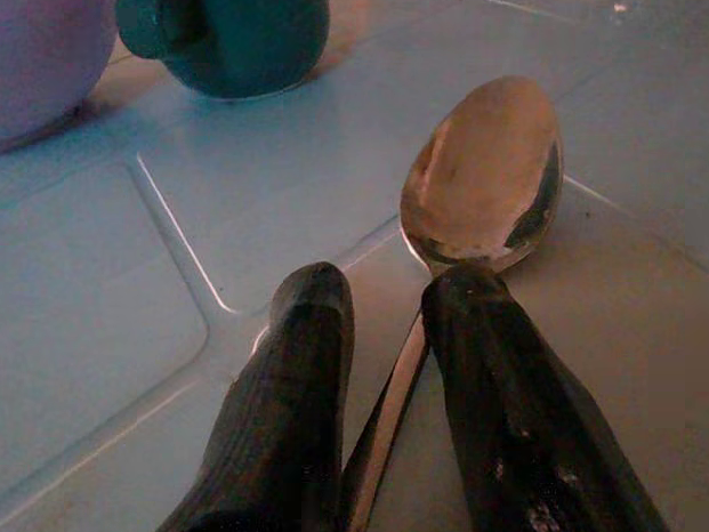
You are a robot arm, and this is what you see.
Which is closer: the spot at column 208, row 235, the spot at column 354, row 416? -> The spot at column 354, row 416
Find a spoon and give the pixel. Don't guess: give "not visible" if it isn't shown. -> column 482, row 179
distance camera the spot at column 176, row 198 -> 15.0 centimetres
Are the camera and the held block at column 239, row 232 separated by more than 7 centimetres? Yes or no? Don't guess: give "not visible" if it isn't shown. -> not visible
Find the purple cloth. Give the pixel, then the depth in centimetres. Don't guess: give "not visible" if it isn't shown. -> not visible
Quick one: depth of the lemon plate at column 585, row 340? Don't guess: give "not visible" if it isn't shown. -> not visible
